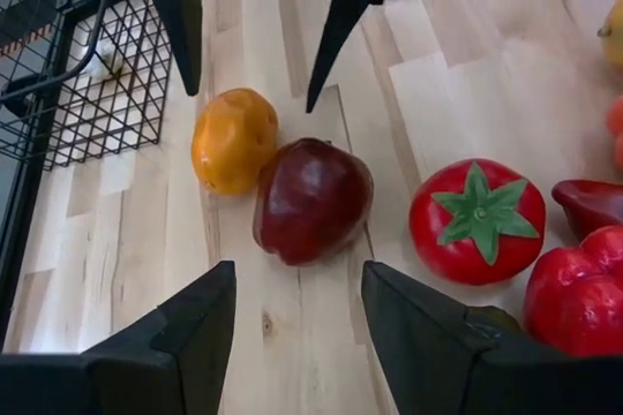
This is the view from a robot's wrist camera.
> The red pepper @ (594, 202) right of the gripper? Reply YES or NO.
YES
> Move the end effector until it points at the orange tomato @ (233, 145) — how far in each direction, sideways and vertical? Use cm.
3 centimeters left, 1 centimeter up
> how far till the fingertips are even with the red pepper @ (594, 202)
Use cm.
9 centimeters
